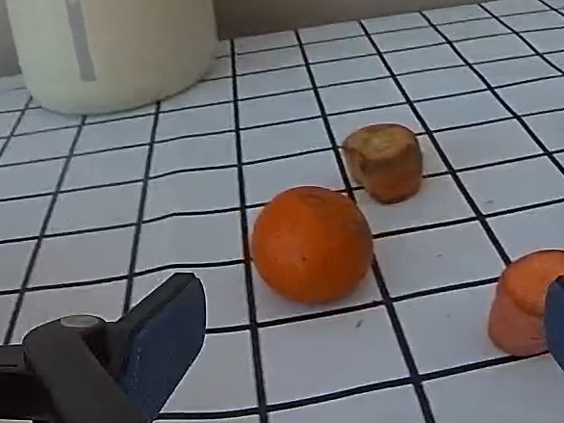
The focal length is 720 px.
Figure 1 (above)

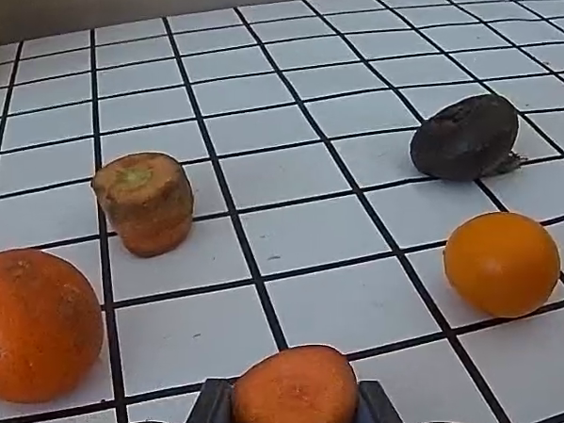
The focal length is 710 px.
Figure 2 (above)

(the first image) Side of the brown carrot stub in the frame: right.
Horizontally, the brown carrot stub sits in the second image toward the left.
